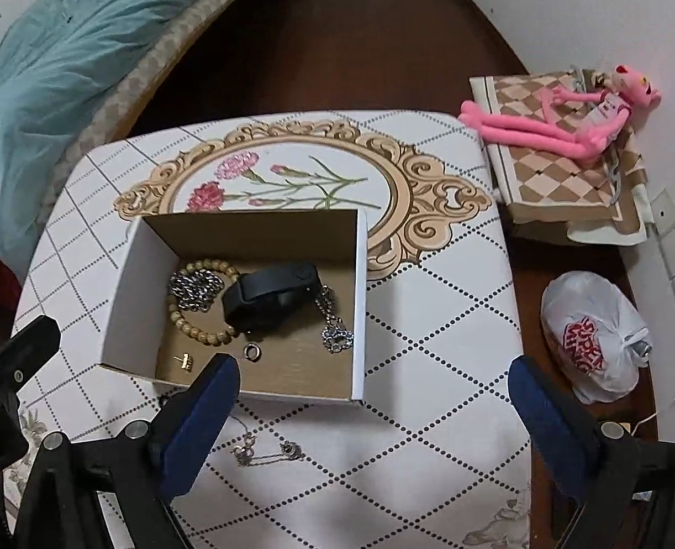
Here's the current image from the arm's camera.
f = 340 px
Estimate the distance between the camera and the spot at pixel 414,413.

~22.3 centimeters

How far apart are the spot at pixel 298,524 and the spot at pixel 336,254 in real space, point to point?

~20.8 centimeters

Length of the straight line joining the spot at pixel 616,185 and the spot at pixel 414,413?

~69.6 centimeters

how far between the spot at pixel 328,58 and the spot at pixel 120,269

~130.1 centimeters

